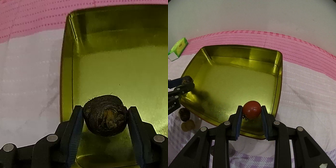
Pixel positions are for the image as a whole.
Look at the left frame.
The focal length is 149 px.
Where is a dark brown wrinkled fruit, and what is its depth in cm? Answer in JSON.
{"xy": [105, 115], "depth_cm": 10.7}
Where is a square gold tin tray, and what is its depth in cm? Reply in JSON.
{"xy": [153, 33], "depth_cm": 20.7}
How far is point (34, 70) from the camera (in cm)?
18.7
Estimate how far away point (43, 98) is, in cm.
16.9
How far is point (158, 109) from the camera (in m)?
0.159
